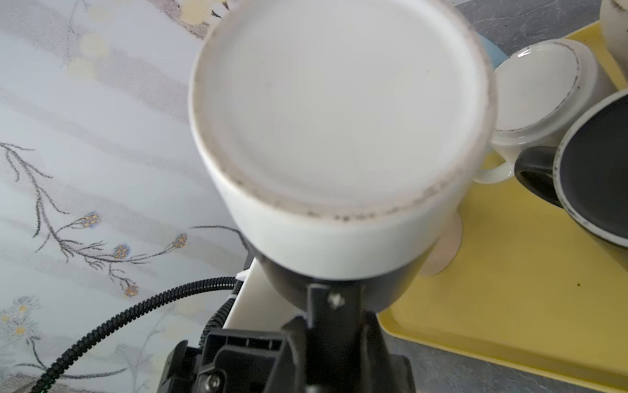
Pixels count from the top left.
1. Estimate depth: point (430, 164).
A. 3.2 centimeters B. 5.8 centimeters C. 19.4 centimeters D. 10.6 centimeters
B
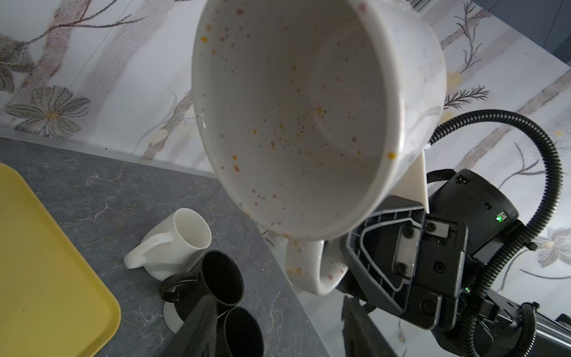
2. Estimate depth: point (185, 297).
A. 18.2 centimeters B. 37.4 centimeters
B
